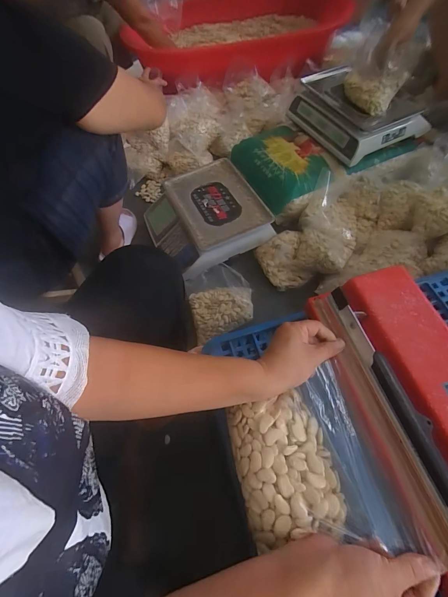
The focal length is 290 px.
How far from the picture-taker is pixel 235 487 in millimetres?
653

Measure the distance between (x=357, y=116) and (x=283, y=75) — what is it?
0.577 m

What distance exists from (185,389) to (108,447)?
19.28 inches

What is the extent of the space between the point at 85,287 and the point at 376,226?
82.5 cm

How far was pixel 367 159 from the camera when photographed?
3.098 feet

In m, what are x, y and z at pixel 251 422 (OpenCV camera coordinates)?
(0.033, 0.152, 0.361)

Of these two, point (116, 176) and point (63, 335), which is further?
point (116, 176)

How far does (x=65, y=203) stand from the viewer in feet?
2.030

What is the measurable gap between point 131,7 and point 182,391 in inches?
53.06

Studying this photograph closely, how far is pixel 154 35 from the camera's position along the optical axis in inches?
46.14

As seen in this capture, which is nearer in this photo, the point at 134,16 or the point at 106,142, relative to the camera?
the point at 106,142

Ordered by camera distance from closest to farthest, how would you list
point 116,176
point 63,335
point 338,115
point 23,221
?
point 63,335
point 23,221
point 116,176
point 338,115

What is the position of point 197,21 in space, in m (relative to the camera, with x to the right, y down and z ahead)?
(-0.120, -1.261, 1.336)

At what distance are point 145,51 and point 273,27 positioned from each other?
62.6 centimetres

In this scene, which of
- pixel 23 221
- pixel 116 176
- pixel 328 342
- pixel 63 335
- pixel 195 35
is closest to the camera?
pixel 63 335

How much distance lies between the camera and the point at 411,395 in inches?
13.64

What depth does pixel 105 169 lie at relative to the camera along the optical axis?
65.4 centimetres

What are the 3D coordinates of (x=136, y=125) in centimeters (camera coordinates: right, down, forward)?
(-19.4, -38.3, 64.6)

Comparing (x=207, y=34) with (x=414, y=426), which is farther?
(x=207, y=34)

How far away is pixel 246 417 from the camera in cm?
36.6

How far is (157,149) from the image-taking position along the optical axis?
3.598 feet

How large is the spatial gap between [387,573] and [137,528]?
0.544 metres

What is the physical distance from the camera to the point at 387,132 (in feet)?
2.800
